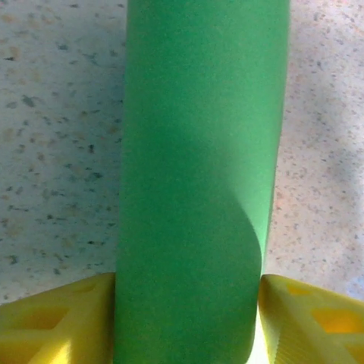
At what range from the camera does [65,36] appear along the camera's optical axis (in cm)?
11.8

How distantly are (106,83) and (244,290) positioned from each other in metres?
0.101

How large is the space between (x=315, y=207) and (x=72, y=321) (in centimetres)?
19.3

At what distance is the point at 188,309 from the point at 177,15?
7.0 centimetres

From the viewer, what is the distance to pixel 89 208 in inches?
5.01

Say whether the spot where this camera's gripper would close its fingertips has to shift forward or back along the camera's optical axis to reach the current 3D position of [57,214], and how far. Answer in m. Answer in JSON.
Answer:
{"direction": "forward", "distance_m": 0.028}

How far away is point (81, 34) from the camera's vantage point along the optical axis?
122mm

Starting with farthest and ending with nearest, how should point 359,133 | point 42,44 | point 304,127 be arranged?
point 359,133 > point 304,127 > point 42,44

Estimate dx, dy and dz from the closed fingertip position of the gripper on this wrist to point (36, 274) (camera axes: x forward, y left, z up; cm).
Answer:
(2.5, 6.0, -0.3)

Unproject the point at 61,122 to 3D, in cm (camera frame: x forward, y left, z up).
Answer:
(12.0, 4.9, 2.4)

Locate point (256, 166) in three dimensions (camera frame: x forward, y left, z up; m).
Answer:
(0.075, -0.019, 0.004)

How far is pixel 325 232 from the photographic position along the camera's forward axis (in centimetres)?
22.2

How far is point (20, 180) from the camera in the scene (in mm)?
113

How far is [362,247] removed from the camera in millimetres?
252

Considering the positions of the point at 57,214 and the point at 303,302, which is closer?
the point at 303,302

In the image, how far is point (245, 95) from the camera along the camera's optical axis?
71mm

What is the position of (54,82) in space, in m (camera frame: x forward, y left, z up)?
(0.117, 0.051, 0.040)

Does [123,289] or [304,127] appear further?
[304,127]

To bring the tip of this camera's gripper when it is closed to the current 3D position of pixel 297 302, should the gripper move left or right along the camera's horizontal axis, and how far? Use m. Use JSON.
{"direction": "right", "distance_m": 0.026}

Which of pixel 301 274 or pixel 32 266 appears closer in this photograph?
pixel 32 266

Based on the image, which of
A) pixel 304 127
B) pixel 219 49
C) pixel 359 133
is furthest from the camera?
pixel 359 133

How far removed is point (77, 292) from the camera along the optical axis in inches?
3.06

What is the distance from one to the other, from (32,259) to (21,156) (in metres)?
0.040

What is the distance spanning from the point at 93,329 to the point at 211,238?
3.6 cm

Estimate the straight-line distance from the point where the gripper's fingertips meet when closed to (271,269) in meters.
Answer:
0.115

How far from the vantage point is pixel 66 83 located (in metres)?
0.120

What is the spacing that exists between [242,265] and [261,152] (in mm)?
30
